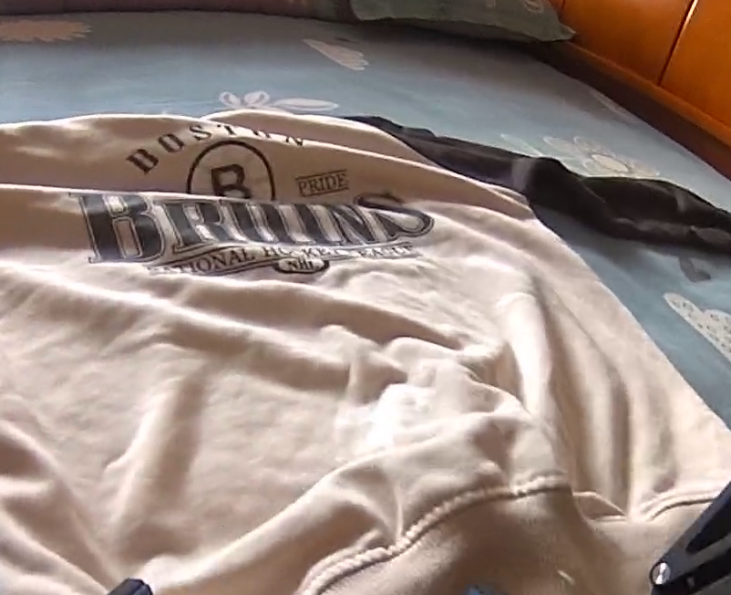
Could you estimate how far the spot at pixel [200, 402] is from the camera in inches?
=> 11.2 inches
What's the straight distance from the spot at pixel [337, 151] over to the spot at pixel [73, 546] in inches?
=> 14.1 inches
Roughly how far is the spot at pixel [397, 440] from the spot at pixel [588, 87] in the actual scene in inches?
=> 41.6 inches
Please compute the straight-line distance between the spot at pixel [200, 402] and the spot at pixel [538, 143]. (in inches)
=> 23.6 inches
Taking the spot at pixel [538, 143] as the closer one, how much farther is the spot at pixel [588, 87] in inches?
=> 14.9 inches
Compute the depth of the spot at pixel [73, 546] in camera coordinates. (in inches)
=> 7.8 inches
Say the depth of the spot at pixel [397, 440]. (in inches)
=> 10.6 inches
